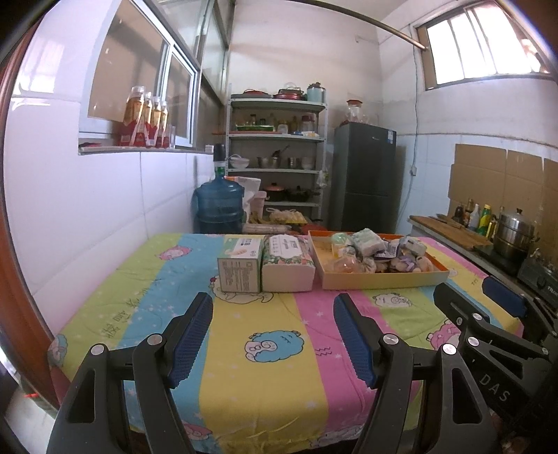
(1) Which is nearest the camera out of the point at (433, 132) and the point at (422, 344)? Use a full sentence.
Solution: Of the point at (433, 132) and the point at (422, 344), the shallower in depth is the point at (422, 344).
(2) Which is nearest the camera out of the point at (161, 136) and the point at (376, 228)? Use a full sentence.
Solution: From the camera's viewpoint, the closer of the point at (161, 136) and the point at (376, 228) is the point at (161, 136).
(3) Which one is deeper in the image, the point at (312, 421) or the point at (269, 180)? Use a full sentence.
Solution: Between the point at (269, 180) and the point at (312, 421), the one lying at greater depth is the point at (269, 180).
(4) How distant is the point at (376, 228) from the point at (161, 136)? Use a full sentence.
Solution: The distance of the point at (161, 136) from the point at (376, 228) is about 221.6 centimetres.
